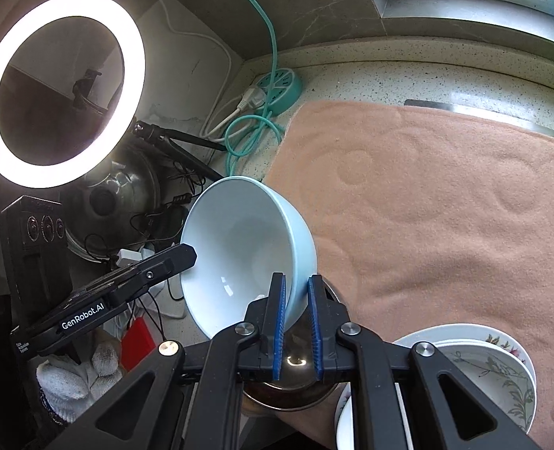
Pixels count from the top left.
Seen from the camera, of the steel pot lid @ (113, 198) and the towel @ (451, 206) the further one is the steel pot lid.
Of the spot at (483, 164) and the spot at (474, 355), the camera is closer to the spot at (474, 355).
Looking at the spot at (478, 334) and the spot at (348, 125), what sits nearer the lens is the spot at (478, 334).
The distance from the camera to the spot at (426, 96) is 272 millimeters.
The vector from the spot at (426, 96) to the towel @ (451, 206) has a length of 191 millimeters.
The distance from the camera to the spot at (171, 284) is 482 millimeters.
